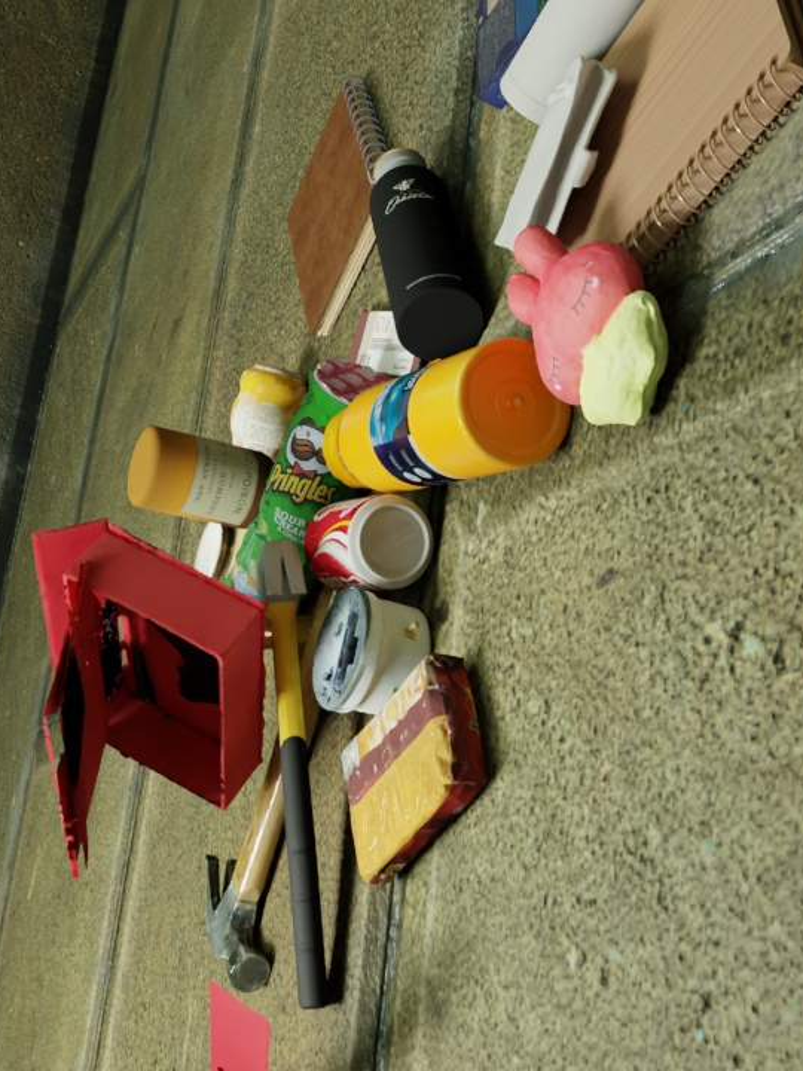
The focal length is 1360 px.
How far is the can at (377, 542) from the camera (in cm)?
94.9
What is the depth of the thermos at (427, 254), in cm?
100.2
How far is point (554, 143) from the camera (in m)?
0.789
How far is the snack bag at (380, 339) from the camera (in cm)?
107.5
